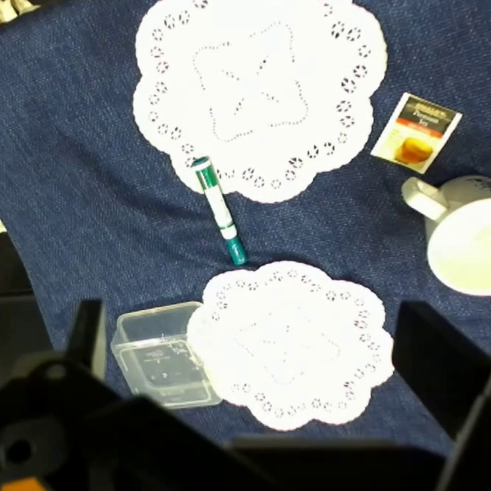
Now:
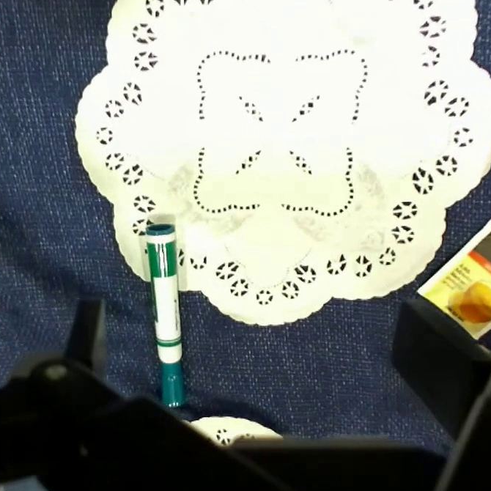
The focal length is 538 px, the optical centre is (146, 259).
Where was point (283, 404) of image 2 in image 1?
[309, 247]
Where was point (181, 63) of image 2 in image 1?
[182, 62]
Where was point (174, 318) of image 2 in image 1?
[224, 211]
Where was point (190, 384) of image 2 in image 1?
[249, 248]
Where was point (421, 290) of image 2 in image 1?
[372, 152]
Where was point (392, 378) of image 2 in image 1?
[375, 213]
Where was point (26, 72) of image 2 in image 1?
[101, 94]
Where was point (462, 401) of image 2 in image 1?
on the gripper
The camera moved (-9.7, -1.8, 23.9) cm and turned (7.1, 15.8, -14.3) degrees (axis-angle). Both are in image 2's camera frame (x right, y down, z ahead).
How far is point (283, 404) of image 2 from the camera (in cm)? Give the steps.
Match in image 1: (309, 247)
Lens distortion: small
Without the rotation = (309, 247) rotated by (-7.1, -15.8, 14.3) degrees = (148, 334)
Shift in x = 148 - 283 = -135 px
Pixels from centre = 148 - 146 = 2 px
Depth = (focal length * move right - pixels from centre * move ahead) / shift = (538 * (-9.7) - 2 * 23.9) / (-135) = (-5218.6 - 47.8) / (-135) = -5266.4 / (-135) = 39.0 cm
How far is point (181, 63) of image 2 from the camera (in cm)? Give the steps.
Match in image 1: (182, 62)
Lens distortion: small
Without the rotation = (182, 62) rotated by (-7.1, -15.8, 14.3) degrees = (73, 129)
Shift in x = 73 - 181 = -108 px
Pixels from centre = 73 - 146 = -73 px
Depth = (focal length * move right - pixels from centre * move ahead) / shift = (538 * (-9.7) - (-73) * 23.9) / (-108) = (-5218.6 - (-1744.7)) / (-108) = -3473.9 / (-108) = 32.2 cm
